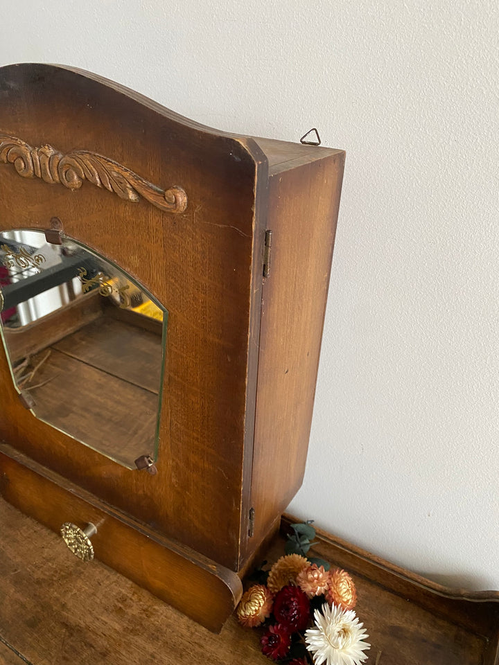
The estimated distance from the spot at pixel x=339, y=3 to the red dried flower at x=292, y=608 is 45.3 cm.
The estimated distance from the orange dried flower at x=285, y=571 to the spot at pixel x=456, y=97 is 39.2 cm.
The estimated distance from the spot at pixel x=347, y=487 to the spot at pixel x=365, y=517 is 3.4 cm.
